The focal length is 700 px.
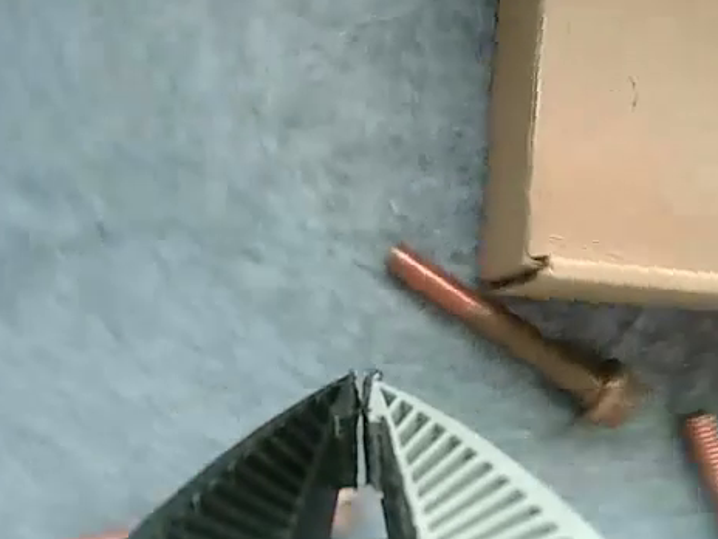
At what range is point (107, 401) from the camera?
0.637 ft

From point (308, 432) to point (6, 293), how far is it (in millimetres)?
120

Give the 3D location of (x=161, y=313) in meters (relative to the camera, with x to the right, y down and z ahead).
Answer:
(-0.054, 0.012, 0.196)

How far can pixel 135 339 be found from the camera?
196 millimetres

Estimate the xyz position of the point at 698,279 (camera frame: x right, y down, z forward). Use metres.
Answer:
(0.072, 0.002, 0.144)

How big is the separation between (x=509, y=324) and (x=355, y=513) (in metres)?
0.067

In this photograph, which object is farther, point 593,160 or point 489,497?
point 593,160

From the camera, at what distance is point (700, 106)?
0.202 meters

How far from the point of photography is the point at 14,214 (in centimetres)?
19.8

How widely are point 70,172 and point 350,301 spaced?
0.085 metres

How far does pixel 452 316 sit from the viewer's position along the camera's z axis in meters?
0.197

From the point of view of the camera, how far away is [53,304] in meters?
0.196

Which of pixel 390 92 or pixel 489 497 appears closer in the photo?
pixel 489 497

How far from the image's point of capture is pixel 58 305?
19.6 cm

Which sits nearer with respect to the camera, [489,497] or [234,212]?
[489,497]

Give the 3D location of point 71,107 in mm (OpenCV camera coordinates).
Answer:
(-79, -45, 201)

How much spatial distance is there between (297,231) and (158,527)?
117 mm

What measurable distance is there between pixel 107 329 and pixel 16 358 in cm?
2.5

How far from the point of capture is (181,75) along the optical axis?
0.666ft

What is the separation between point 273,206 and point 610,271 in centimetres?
9.7

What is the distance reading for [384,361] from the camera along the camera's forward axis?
196mm
